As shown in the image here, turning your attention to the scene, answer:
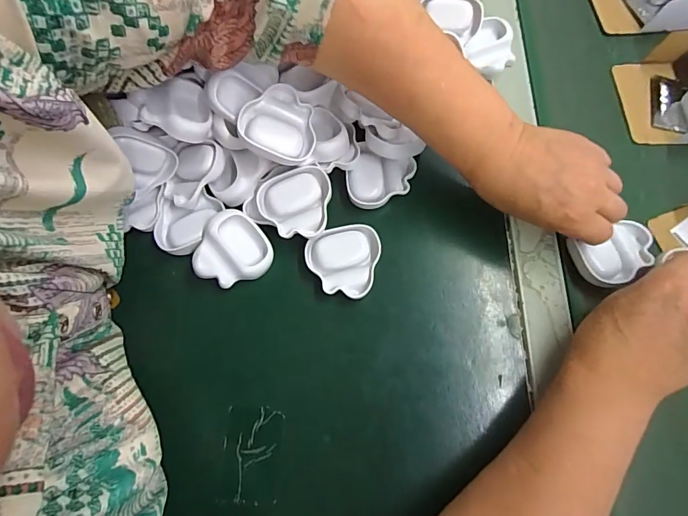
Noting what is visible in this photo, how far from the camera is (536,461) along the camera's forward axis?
26.1 cm

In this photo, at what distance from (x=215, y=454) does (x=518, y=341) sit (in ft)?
0.837

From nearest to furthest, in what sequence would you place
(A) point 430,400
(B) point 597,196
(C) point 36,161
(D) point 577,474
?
(C) point 36,161, (D) point 577,474, (B) point 597,196, (A) point 430,400

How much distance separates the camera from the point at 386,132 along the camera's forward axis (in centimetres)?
35.1

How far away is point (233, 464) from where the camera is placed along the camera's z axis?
0.317 meters

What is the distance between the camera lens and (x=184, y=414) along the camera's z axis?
321mm

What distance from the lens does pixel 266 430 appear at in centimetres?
32.3

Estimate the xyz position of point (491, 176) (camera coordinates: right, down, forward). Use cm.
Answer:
(11.1, -6.1, 31.0)

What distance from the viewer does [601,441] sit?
0.826 ft

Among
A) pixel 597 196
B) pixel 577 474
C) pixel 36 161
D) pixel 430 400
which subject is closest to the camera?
pixel 36 161

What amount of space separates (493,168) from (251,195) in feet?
0.665

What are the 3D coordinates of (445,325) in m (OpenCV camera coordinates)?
(0.084, 0.056, 0.344)

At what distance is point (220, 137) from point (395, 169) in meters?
0.156

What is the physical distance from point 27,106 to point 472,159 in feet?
0.873

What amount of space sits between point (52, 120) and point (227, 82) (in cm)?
16.7

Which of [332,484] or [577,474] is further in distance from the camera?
[332,484]

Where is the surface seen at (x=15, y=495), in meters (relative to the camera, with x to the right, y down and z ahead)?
(-0.133, 0.097, 0.168)

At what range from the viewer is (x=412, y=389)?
33.2cm

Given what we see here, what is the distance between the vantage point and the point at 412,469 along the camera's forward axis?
12.15 inches

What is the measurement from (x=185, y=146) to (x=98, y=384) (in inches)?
8.53

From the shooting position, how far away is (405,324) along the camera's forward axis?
345 millimetres

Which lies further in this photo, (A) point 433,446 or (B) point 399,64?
(A) point 433,446

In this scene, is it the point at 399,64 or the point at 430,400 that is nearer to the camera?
the point at 399,64
